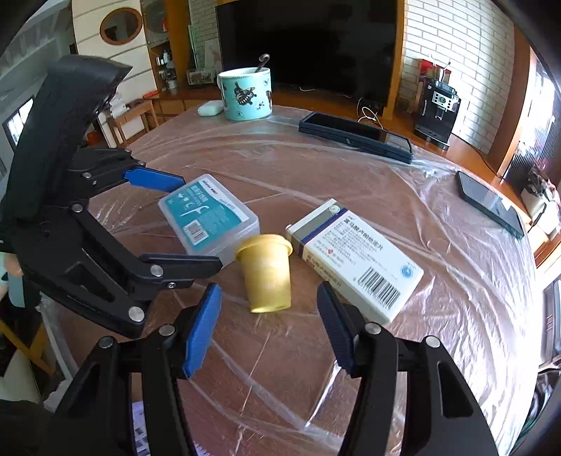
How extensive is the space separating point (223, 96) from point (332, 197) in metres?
0.248

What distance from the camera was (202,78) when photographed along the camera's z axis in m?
1.548

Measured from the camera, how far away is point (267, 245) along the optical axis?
12.2 centimetres

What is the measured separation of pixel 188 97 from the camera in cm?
154.7

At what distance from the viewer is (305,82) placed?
3.750 feet

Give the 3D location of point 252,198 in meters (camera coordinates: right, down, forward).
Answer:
(-0.016, -0.035, 0.196)

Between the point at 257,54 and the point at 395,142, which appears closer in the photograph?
the point at 395,142

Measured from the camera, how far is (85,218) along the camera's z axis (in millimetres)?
86

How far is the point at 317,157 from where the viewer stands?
23.3 cm

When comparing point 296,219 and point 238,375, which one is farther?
point 296,219

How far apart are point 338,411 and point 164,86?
9.717ft

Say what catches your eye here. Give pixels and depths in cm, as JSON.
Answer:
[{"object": "toppled yellow cup", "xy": [267, 274], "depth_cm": 11.9}, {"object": "floss box", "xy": [207, 214], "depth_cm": 15.3}]

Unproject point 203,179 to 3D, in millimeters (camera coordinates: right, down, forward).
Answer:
(-58, -50, 180)

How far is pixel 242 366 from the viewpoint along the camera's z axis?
0.364ft

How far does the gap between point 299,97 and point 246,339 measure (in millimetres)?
1462

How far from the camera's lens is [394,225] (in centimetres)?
16.9

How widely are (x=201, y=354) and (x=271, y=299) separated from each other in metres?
0.052

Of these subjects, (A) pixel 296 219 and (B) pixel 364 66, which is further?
(B) pixel 364 66
